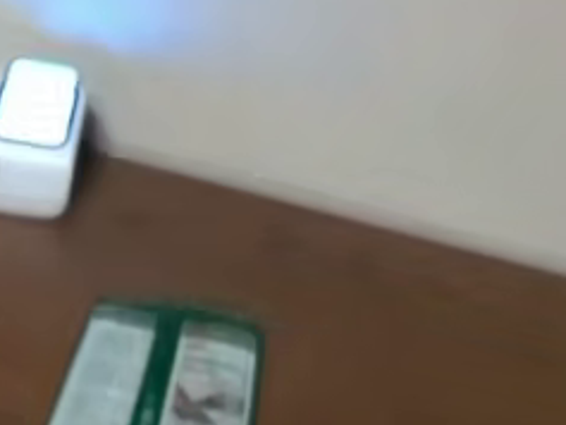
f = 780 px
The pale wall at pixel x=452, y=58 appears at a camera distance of 72.9 centimeters.
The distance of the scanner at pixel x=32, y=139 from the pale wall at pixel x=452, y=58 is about 39.5 centimeters.
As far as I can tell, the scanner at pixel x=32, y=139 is 67.9 centimeters from the camera.
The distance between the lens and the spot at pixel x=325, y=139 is 78.8 centimeters.
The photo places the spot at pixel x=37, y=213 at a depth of 69.3 centimeters.
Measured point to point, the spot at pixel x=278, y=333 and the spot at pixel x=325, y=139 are 22.3 centimeters apart.
